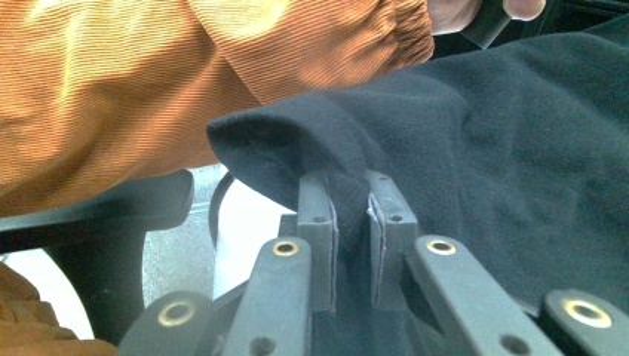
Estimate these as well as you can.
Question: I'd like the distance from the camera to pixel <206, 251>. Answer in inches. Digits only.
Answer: 46.7

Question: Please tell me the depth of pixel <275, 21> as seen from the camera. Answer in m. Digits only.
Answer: 0.163

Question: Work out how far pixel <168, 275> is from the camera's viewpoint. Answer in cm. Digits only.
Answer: 110.7

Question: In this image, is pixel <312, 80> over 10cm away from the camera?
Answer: Yes.

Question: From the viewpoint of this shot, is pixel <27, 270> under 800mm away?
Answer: No.

